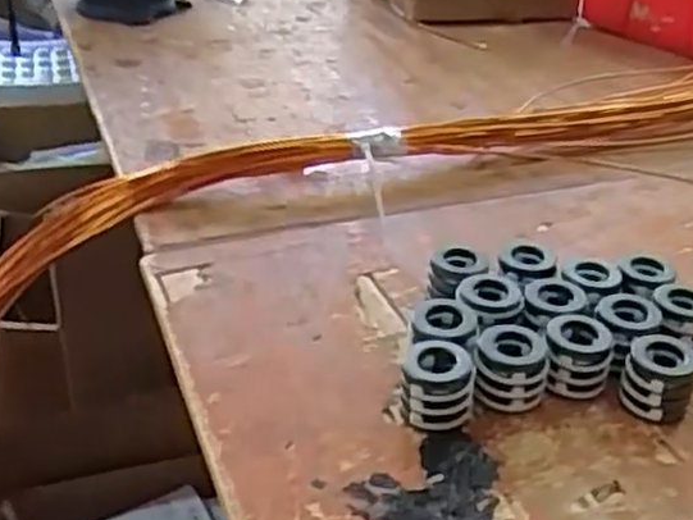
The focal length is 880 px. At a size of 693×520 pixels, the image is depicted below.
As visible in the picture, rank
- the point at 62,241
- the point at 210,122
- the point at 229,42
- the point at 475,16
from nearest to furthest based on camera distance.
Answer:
1. the point at 62,241
2. the point at 210,122
3. the point at 229,42
4. the point at 475,16

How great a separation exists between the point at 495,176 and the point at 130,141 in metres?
0.407

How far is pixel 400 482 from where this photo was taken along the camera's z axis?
1.801 ft

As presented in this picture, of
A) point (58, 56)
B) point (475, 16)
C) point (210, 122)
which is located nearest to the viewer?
point (210, 122)

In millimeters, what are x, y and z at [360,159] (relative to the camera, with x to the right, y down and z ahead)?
(15, -104, 911)

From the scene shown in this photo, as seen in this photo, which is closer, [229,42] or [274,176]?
[274,176]

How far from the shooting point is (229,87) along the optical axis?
3.766 feet

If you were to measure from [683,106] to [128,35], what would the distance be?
2.636 feet

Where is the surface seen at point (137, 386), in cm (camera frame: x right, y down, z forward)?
(-23.6, 14.3, 104.4)

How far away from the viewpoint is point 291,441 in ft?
1.902

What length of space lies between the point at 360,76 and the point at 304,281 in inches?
21.83

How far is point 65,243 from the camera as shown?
87.4 cm

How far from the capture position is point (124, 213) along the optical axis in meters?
0.858

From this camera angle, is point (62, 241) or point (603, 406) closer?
point (603, 406)

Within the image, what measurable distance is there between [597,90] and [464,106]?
180mm

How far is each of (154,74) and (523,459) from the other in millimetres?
794

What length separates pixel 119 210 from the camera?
0.866m

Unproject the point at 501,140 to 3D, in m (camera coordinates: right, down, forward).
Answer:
(0.172, -0.133, 0.963)

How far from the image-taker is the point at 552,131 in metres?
0.987

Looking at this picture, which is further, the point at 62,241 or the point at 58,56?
the point at 58,56

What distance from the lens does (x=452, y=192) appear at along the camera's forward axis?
36.09 inches

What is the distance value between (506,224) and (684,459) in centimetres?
32.9

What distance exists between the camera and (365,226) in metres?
0.830
